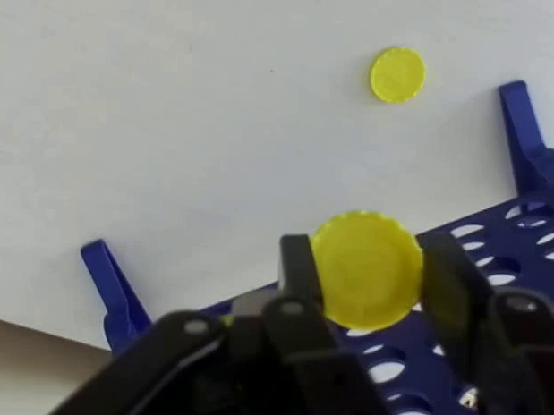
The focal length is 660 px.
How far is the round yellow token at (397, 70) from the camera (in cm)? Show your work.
Real size ≈ 3.1 cm
Endpoints: (397, 46), (397, 102)
Size in pixels = 102 - 46 = 56 px
Distance = focal length · real size / size in pixels = 660 · 3.1 / 56 = 36.5 cm
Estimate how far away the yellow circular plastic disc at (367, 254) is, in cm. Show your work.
Real size ≈ 3.1 cm
Endpoints: (359, 211), (381, 327)
Size in pixels = √((381 - 359)² + (327 - 211)²) = 118 px
Distance = focal length · real size / size in pixels = 660 · 3.1 / 118 = 17.3 cm
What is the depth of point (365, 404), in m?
0.09
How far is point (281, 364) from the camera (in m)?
0.11
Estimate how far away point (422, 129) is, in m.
0.39
